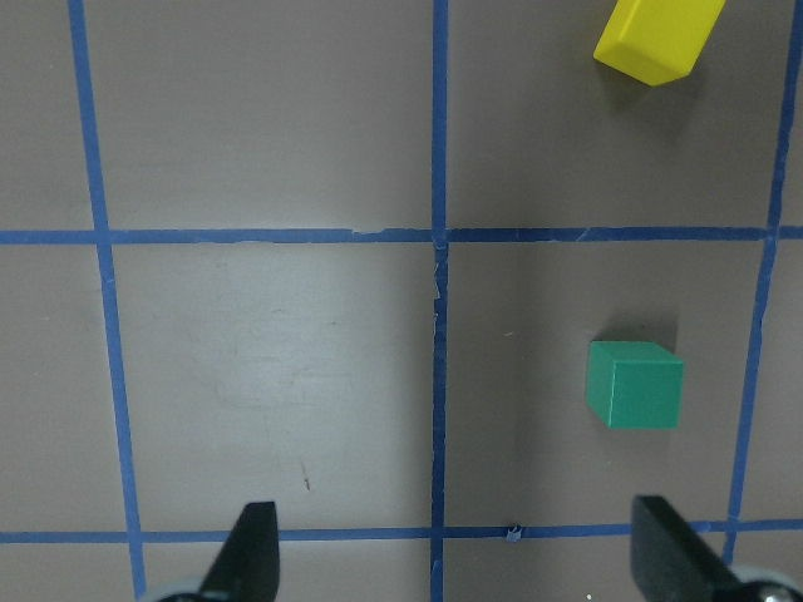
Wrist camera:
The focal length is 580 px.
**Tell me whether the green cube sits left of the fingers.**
no

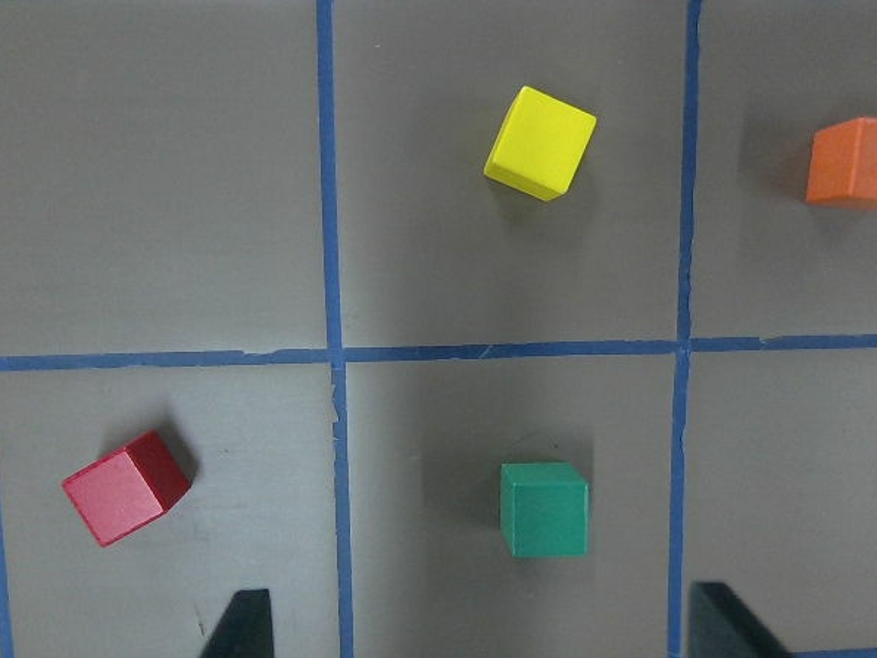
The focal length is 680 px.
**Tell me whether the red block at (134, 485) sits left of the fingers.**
yes

